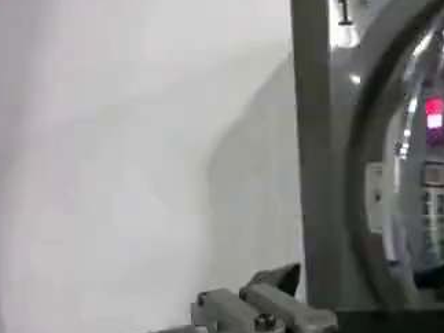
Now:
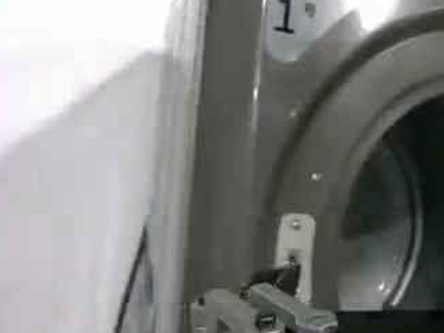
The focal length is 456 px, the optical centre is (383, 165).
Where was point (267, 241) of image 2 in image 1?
[356, 186]
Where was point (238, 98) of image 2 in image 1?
[321, 85]
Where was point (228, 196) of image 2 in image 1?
[323, 155]
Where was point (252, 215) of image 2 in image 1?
[340, 167]
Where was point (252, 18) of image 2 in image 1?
[321, 20]
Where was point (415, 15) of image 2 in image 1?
out of view
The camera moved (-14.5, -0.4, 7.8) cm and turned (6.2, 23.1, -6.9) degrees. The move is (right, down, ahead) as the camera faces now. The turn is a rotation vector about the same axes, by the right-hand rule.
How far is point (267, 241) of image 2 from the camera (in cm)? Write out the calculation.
Same point in image 1: (356, 186)
Lens distortion: small
Without the rotation = (356, 186) rotated by (-6.2, -23.1, 6.9) degrees = (148, 226)
Shift in x = 148 - 267 = -119 px
Pixels from centre = 148 - 383 = -235 px
Depth = (focal length * move right - pixels from centre * move ahead) / shift = (456 * (-14.5) - (-235) * 7.8) / (-119) = (-6612 - (-1833)) / (-119) = -4779 / (-119) = 40.2 cm
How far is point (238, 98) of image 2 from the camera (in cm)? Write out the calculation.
Same point in image 1: (321, 85)
Lens distortion: small
Without the rotation = (321, 85) rotated by (-6.2, -23.1, 6.9) degrees = (123, 108)
Shift in x = 123 - 238 = -115 px
Pixels from centre = 123 - 383 = -260 px
Depth = (focal length * move right - pixels from centre * move ahead) / shift = (456 * (-14.5) - (-260) * 7.8) / (-115) = (-6612 - (-2028)) / (-115) = -4584 / (-115) = 39.9 cm
